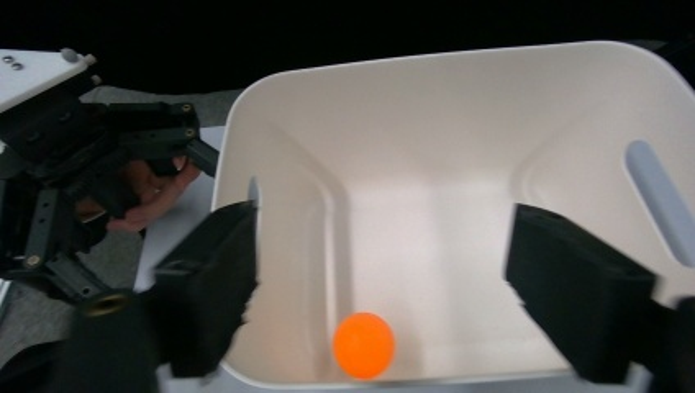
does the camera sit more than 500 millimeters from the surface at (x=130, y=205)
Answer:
no
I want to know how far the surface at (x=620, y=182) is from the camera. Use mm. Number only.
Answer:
251
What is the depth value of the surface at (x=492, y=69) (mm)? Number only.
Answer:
238
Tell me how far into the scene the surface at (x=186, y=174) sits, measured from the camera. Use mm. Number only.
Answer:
286
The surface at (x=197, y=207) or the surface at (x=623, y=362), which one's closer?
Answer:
surface at (x=623, y=362)
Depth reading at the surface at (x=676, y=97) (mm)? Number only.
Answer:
210
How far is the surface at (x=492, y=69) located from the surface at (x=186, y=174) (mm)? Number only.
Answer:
241
